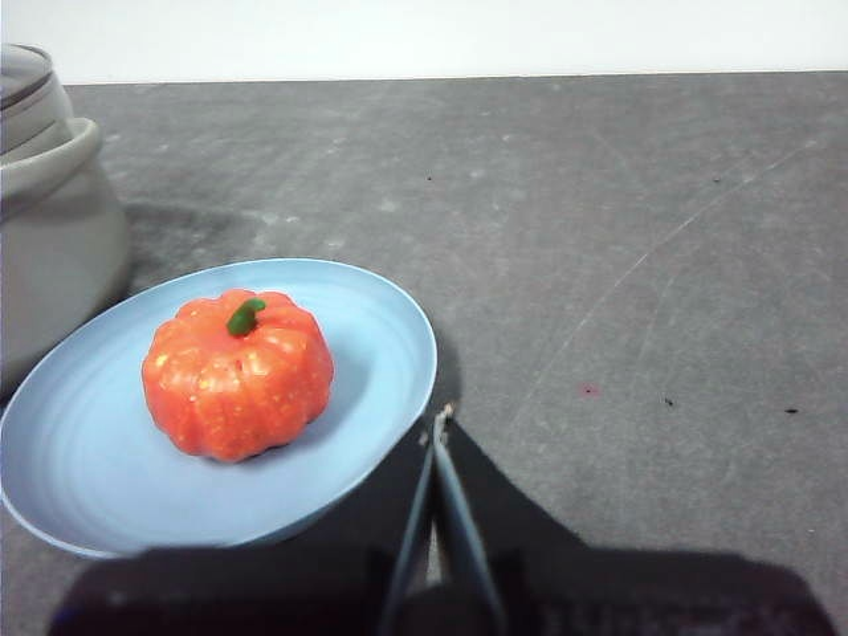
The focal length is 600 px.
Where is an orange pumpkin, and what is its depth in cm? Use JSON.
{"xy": [236, 371], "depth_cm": 24.2}
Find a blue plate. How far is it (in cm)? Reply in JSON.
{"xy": [98, 482], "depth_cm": 26.5}
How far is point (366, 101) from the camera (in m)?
0.680
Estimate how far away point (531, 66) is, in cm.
71.3
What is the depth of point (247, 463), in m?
0.270
